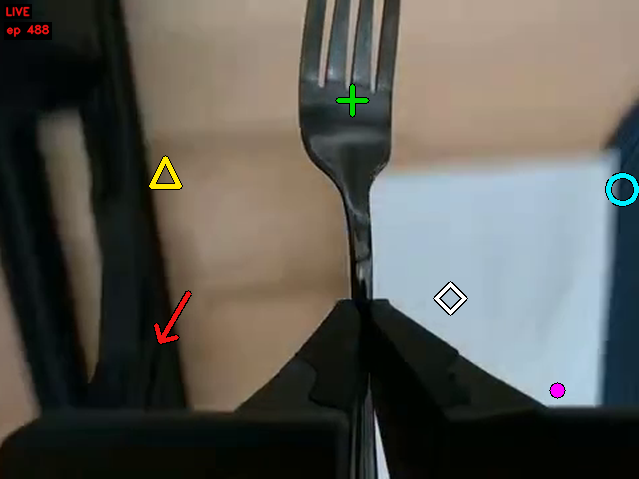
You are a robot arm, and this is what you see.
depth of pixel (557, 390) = 218 mm
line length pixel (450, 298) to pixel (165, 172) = 154 mm
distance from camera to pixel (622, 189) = 191 mm
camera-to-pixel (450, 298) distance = 210 mm
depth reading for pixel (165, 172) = 216 mm
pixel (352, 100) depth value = 106 mm
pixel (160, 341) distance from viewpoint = 222 mm
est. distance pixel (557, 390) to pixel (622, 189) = 105 mm
